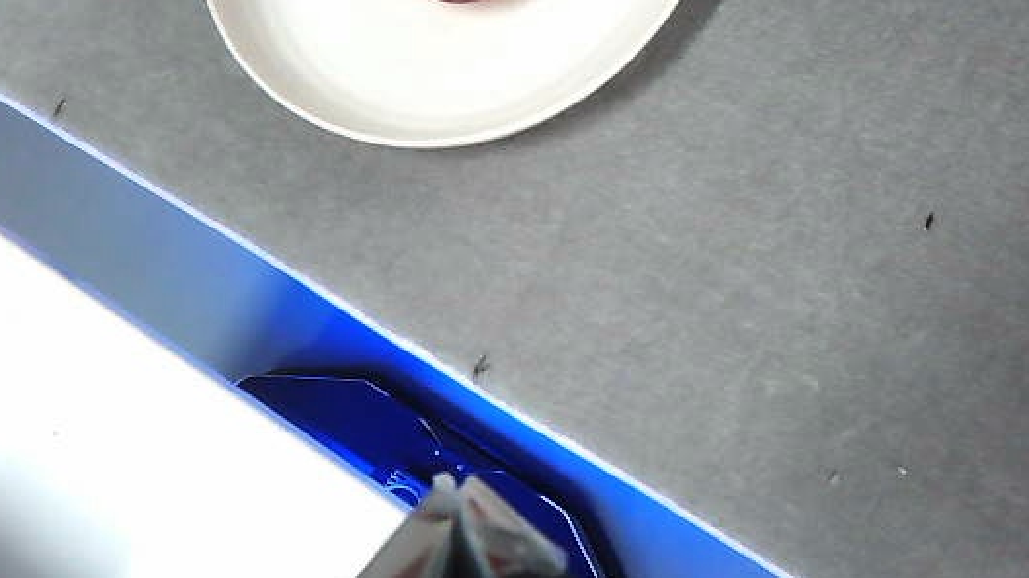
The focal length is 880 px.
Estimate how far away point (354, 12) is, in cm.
36.3
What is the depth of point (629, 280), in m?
0.33
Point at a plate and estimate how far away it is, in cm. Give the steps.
Pixel: (385, 65)
Endpoints: (209, 9), (672, 9)
Span in pixels = 672 − 209 = 463 px
True span ≈ 18.5 cm
Depth = focal length × true span ÷ span in pixels = 880 × 18.5 ÷ 463 = 35.2 cm
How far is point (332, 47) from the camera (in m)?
0.36
